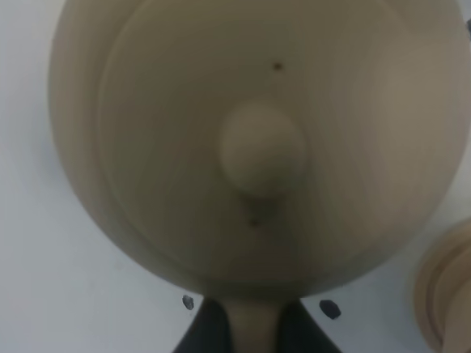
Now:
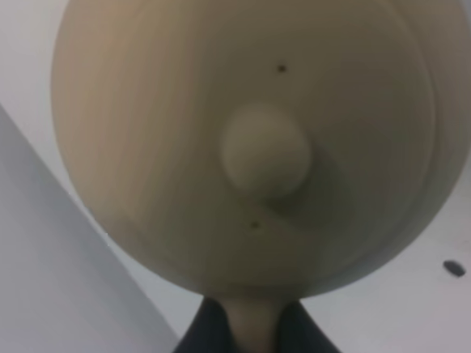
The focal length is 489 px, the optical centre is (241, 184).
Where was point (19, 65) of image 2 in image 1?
out of view
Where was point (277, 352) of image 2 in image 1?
on the gripper
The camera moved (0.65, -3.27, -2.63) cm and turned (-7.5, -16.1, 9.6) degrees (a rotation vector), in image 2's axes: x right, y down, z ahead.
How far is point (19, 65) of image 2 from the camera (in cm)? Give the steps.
In image 1: out of view, so can't triangulate
Depth ≈ 38.5 cm
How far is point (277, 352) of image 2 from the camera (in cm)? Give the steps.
In image 1: it moves with the camera, so can't triangulate
Depth ≈ 10.6 cm
